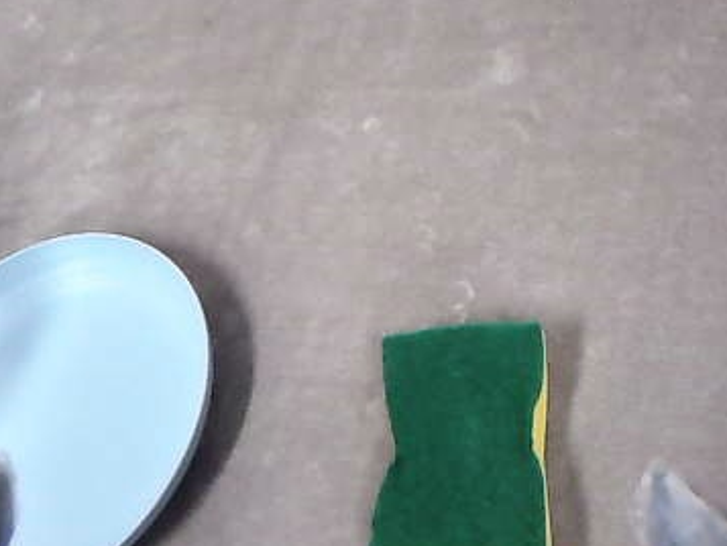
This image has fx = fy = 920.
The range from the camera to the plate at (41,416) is 46 cm.
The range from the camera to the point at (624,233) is 41 cm.
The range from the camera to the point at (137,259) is 47 cm.
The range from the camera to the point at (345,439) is 40 cm.
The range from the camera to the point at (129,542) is 39 cm.
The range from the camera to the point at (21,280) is 49 cm.
